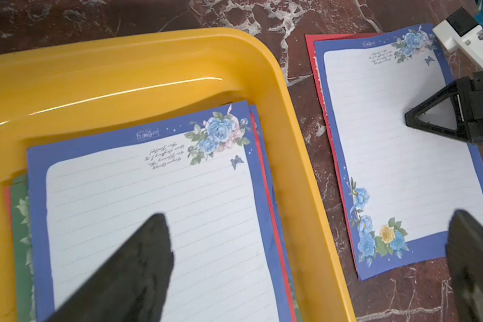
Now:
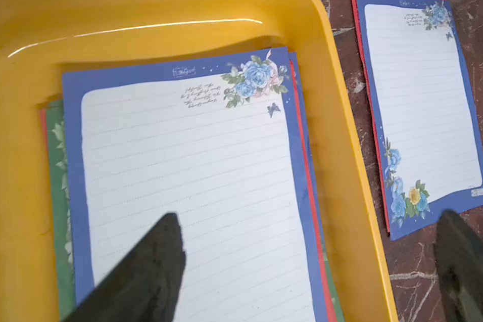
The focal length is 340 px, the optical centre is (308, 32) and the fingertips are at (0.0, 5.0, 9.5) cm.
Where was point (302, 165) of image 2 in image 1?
[268, 213]
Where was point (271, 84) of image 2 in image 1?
[233, 137]
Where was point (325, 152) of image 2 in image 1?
[288, 198]
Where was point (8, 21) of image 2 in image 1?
out of view
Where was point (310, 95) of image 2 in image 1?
[271, 144]
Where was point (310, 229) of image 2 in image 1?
[279, 276]
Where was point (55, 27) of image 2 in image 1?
[20, 105]
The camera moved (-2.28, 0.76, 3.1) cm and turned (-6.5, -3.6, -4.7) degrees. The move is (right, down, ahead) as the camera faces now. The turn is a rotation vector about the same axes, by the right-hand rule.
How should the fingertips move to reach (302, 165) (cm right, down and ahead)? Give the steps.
Same point in image 1: (268, 213)
Lens distortion: small
Corrected for the turn = (268, 213) rotated by (6.5, 3.6, 4.7) degrees = (279, 162)
Shift in x = 279 - 302 = -23 px
Pixels from centre = 279 - 308 = -29 px
Depth = (focal length * move right - pixels from centre * move ahead) / shift = (340 * (-2.28) - (-29) * 3.1) / (-23) = (-775.2 - (-89.9)) / (-23) = -685.3 / (-23) = 29.8 cm
Right of the camera: about -0.5 cm
Down from the camera: about 10.9 cm
Offset = (right, down, depth) - fingertips = (-0.5, 10.9, 29.8) - (0.0, 5.0, 9.5) = (-0.5, 5.9, 20.3) cm
Between the fingers? no
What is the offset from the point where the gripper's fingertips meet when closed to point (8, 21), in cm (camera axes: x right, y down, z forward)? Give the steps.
Same point in image 1: out of view, so can't triangulate
Depth by eye: about 20.7 cm
Right of the camera: about -18.4 cm
Down from the camera: about -0.6 cm
Offset = (right, down, depth) - fingertips = (-18.4, -0.6, 20.7) - (0.0, 5.0, 9.5) = (-18.4, -5.6, 11.2) cm
Between the fingers? no
